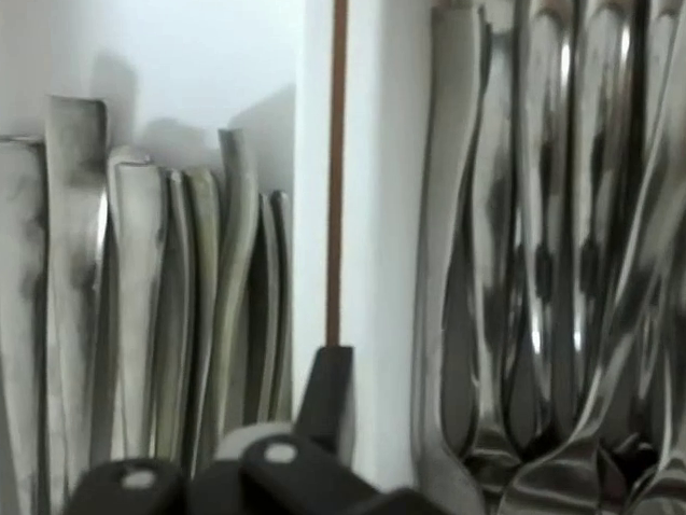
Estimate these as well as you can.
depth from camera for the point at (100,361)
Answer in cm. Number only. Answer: 24.0
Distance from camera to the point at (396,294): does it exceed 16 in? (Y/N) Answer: N
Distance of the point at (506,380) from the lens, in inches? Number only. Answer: 8.0
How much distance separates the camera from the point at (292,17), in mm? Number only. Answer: 218
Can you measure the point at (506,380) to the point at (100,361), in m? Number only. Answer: 0.120
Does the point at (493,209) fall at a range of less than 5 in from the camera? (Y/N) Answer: N
